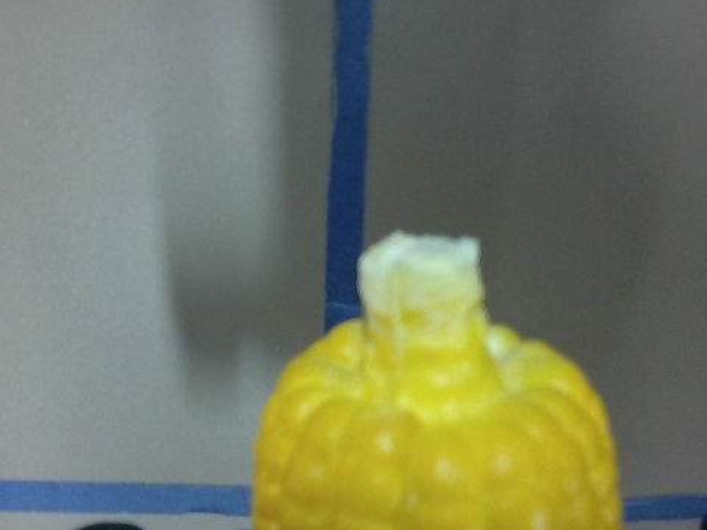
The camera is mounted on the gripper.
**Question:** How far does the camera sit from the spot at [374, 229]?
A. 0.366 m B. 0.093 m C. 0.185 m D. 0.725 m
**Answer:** C.

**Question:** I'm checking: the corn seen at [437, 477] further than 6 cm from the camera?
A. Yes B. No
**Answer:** A.

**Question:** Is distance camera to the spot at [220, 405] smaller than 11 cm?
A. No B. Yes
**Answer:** A.

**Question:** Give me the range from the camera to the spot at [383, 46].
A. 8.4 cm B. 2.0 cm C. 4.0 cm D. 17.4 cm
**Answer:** D.

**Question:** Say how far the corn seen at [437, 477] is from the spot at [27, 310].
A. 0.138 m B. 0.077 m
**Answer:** A.

